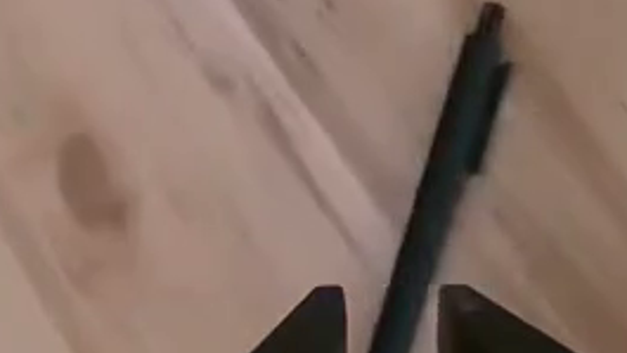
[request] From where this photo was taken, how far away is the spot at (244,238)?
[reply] 20.6 cm
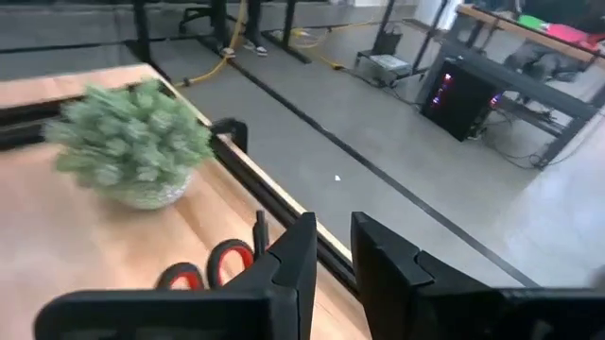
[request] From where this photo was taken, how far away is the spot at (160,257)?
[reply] 33.0 cm
